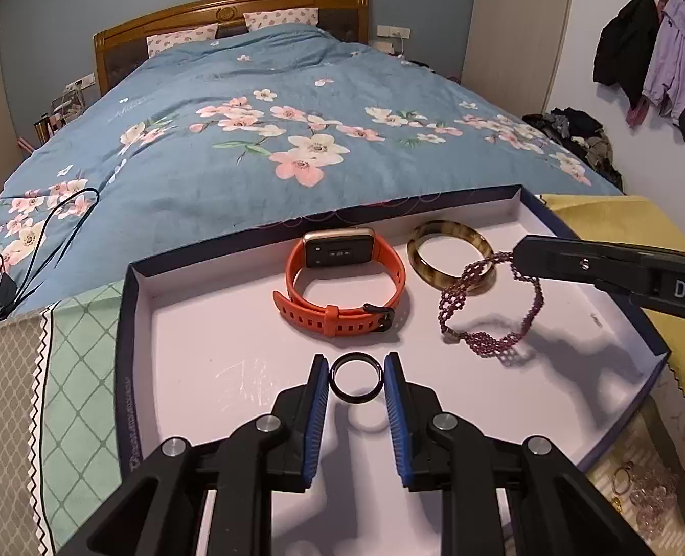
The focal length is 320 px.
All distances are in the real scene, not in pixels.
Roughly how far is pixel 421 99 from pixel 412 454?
0.946 metres

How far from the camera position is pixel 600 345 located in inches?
6.23

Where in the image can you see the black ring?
(355, 378)

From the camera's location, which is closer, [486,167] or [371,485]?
[371,485]

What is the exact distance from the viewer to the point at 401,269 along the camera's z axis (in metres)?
0.172

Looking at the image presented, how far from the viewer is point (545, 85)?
4.429 ft

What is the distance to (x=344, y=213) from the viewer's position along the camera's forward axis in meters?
0.190

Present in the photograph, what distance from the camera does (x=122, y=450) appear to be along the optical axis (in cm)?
8.7

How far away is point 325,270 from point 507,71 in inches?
90.09

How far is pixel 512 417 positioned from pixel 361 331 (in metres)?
0.092

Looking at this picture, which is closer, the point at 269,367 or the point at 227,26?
the point at 269,367

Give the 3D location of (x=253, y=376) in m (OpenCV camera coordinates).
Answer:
(-0.044, 0.048, 0.145)

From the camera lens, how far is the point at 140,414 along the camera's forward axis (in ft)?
0.370

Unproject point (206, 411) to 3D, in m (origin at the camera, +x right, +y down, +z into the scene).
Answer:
(-0.065, 0.063, 0.131)

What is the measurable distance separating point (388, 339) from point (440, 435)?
91 mm

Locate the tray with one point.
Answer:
(208,342)

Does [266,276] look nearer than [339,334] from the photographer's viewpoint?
No

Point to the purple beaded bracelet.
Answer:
(489, 306)

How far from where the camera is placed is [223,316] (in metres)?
0.168

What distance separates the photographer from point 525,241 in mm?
135
